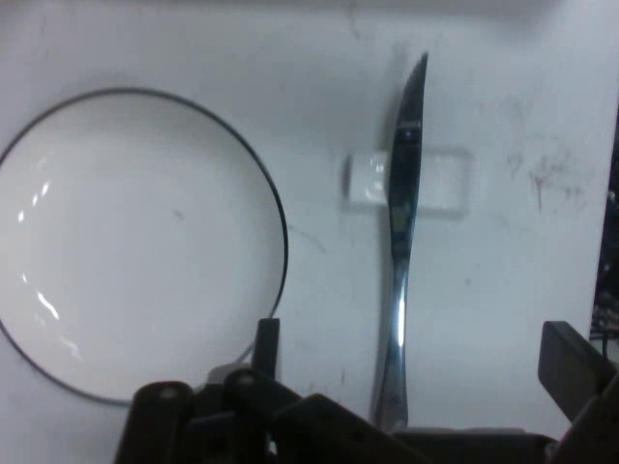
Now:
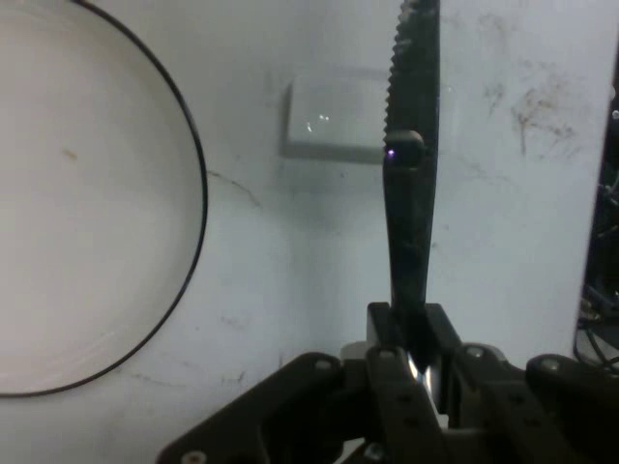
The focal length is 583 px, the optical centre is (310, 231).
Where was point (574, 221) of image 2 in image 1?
[582, 262]
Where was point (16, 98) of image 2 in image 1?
[138, 170]
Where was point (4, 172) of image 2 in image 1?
[128, 227]
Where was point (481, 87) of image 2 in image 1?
[503, 155]
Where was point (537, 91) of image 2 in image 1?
[550, 158]
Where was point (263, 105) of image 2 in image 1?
[328, 172]
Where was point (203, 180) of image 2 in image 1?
[283, 233]
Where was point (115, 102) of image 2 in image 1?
[214, 172]
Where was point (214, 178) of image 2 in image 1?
[289, 229]
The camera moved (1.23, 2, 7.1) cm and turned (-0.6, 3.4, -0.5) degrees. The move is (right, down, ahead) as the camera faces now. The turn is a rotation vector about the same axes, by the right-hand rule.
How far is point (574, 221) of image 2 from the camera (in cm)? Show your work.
Same point in image 1: (582, 262)
Lens distortion: small
With the camera's turn undone = (582, 262) rotated by (0.6, -3.4, 0.5) degrees = (541, 257)
Disparity in y = 257 − 221 = 36 px
Pixels from centre = 257 − 231 = 26 px
Depth = (focal length × move down − pixels from centre × move ahead) / disparity = (583 × 2 − 26 × 7.1) / 36 = (1166 − 184.6) / 36 = 981.4 / 36 = 27.3 cm
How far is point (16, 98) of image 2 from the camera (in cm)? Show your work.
Same point in image 1: (138, 170)
Lens distortion: small
With the camera's turn undone = (138, 170) rotated by (0.6, -3.4, 0.5) degrees = (100, 161)
Disparity in x = 100 − 16 = 84 px
Pixels from centre = 100 − 310 = -210 px
Depth = (focal length × move right − pixels from centre × move ahead) / disparity = (583 × 1.23 − (-210) × 7.1) / 84 = (717.09 − (-1491)) / 84 = 2208.09 / 84 = 26.3 cm
